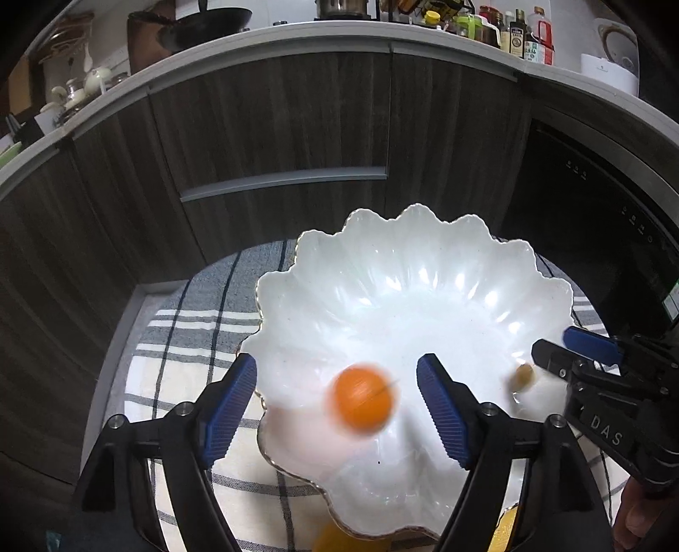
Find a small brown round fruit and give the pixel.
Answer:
(524, 375)

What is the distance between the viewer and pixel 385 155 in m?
0.591

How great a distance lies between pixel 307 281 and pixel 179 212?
65.6 cm

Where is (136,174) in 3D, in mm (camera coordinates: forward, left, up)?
(529, 574, 327)

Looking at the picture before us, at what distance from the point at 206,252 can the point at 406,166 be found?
0.662 meters

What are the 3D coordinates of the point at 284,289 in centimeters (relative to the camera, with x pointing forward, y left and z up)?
(20.6, 4.2, -0.1)

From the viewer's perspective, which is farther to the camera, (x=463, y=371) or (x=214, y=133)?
(x=214, y=133)

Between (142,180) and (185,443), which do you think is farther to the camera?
(142,180)

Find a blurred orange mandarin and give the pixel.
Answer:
(361,398)

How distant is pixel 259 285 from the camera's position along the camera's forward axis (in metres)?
0.189

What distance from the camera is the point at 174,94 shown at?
0.401 meters

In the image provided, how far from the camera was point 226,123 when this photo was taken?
0.493 m

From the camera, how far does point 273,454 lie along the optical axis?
4.44 inches

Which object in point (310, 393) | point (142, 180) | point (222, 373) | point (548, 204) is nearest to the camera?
point (310, 393)

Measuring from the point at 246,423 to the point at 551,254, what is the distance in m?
0.726

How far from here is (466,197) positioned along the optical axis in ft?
2.230

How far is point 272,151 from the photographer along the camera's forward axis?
0.567 meters

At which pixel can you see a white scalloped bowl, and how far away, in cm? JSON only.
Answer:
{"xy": [425, 271], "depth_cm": 26.0}

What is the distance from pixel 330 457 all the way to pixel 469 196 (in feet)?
2.534

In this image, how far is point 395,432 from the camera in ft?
0.560
